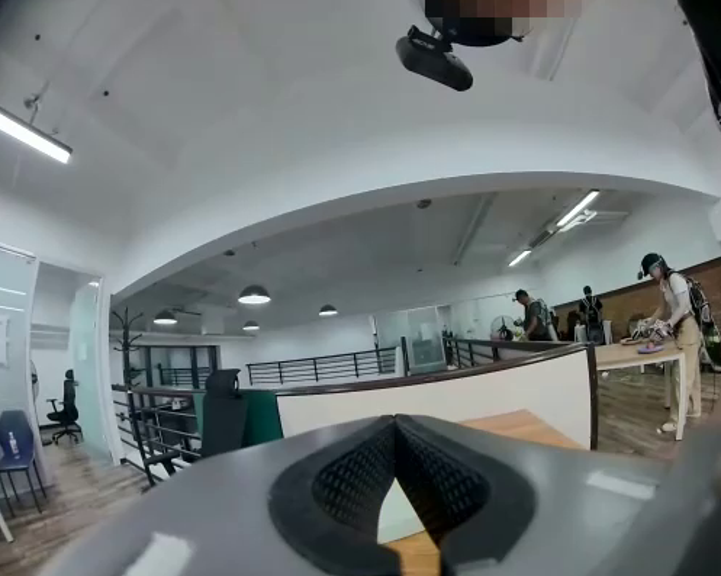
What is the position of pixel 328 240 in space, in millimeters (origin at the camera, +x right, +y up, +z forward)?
(-579, 860, 3972)

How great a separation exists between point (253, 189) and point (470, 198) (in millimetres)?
2980

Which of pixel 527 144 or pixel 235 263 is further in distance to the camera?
pixel 235 263

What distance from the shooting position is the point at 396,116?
1.408 m

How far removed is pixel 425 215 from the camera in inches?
137.74

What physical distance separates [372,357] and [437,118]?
584.1cm

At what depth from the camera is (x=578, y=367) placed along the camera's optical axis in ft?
2.813

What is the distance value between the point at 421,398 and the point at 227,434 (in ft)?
3.895

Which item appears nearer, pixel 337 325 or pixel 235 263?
pixel 235 263

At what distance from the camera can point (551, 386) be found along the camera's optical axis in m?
0.883

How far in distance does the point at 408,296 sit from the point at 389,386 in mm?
4172

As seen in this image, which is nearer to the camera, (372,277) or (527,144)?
(527,144)

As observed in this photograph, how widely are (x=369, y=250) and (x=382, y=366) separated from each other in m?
3.459

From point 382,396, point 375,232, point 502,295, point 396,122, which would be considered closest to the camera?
point 382,396

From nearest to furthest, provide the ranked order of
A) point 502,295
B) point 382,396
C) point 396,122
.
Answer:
point 382,396, point 396,122, point 502,295

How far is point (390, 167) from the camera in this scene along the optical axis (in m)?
1.319

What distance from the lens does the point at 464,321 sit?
4.908m

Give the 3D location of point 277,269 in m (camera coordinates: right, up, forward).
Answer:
(-1.768, 0.417, 4.693)

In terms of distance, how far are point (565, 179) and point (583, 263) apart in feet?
15.084

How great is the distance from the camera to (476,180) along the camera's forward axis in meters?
1.216

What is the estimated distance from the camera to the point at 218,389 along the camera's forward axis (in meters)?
1.282

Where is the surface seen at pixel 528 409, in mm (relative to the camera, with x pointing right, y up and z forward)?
(932, -682, 886)

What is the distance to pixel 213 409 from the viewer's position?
1224 millimetres
